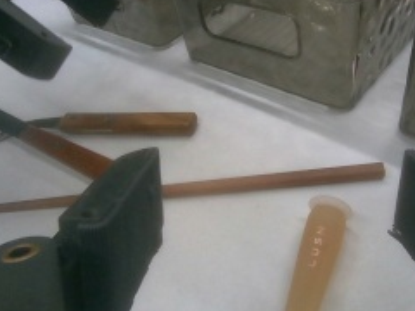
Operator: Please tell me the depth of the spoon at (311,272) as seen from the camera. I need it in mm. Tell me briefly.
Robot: That's 160 millimetres.
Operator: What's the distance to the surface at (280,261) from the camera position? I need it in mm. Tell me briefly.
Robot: It's 177 millimetres away.
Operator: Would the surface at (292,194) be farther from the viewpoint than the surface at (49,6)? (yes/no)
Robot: No
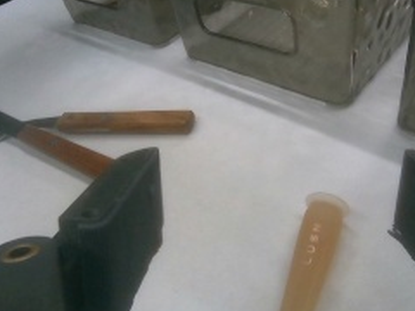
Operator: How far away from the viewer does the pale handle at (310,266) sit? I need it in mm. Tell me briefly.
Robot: Somewhere near 159 millimetres.
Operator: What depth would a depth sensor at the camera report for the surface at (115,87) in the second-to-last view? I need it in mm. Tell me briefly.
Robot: The depth is 314 millimetres.
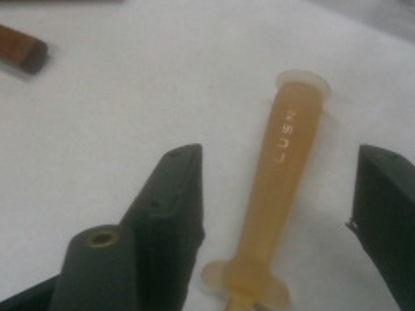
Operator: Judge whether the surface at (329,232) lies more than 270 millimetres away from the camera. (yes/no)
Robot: No
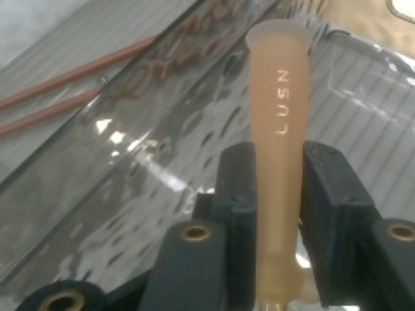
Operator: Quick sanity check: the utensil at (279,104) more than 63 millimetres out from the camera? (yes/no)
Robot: Yes
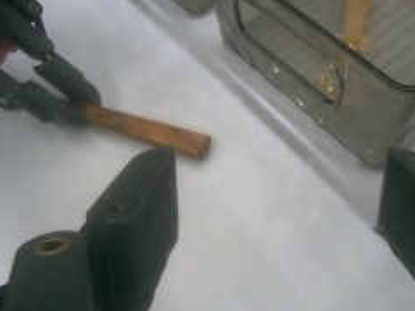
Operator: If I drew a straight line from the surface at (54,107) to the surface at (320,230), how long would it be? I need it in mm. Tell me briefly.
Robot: Looks like 174 millimetres.
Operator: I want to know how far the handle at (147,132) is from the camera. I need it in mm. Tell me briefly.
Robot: 238 millimetres, roughly.
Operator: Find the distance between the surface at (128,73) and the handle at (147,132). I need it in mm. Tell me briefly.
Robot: That's roughly 65 millimetres.
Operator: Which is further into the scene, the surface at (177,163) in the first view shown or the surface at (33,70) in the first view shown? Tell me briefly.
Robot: The surface at (177,163) in the first view shown, by depth.
